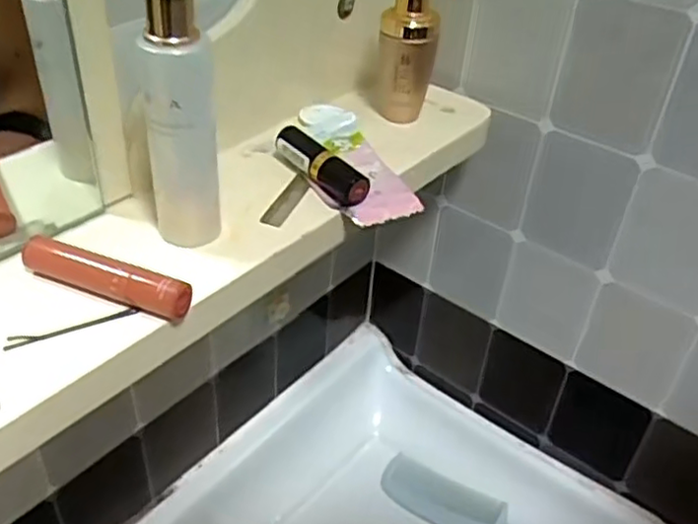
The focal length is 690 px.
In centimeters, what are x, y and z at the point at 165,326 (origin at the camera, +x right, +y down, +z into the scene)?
(-8.5, 3.0, 31.6)

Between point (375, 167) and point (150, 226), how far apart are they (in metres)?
0.142

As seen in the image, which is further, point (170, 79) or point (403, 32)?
point (403, 32)

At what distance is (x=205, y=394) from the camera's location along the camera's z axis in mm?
575

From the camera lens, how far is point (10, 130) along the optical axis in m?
0.696

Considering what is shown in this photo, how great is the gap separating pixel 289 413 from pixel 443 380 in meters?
0.166

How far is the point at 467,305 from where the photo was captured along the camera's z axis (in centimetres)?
63.9

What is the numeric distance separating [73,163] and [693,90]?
37.6 centimetres

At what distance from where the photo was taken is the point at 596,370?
57.9 cm

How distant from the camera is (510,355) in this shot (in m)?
0.645

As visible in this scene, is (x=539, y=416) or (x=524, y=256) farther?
(x=539, y=416)

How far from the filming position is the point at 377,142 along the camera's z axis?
0.499 meters

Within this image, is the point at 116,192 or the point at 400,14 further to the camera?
the point at 400,14

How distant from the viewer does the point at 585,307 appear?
21.94 inches

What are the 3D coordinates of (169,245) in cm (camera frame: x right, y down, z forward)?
(-9.6, -0.9, 36.5)

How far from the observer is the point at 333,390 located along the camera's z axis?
70.9cm

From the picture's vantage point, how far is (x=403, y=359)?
2.436ft

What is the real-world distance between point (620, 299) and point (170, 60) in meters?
0.391

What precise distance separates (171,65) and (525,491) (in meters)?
0.537

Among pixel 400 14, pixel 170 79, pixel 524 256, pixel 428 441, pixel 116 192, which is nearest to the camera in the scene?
pixel 170 79

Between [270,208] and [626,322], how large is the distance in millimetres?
309

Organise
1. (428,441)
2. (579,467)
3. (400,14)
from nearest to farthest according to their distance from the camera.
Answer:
(400,14) < (579,467) < (428,441)

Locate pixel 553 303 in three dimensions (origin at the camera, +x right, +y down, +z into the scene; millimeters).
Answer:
(167, 34, 572)
